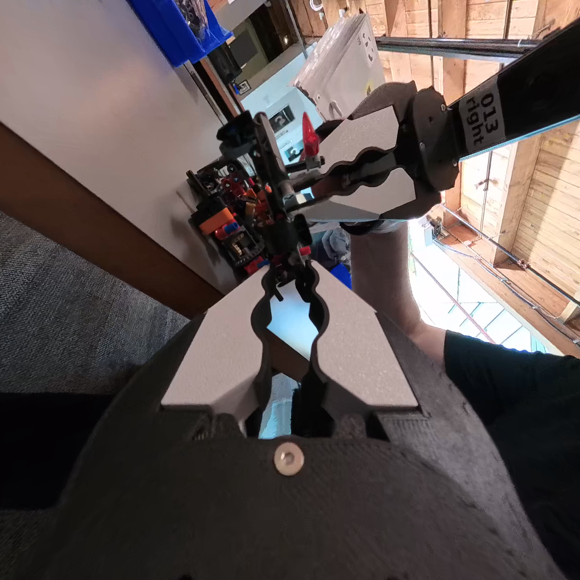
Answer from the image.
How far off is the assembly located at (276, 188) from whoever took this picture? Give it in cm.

11.8

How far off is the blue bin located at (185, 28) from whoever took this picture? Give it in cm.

34.7

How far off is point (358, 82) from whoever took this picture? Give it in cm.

42.3

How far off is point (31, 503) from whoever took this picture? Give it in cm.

38.6

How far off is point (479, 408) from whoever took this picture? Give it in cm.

31.9

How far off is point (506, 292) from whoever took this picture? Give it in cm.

404.4

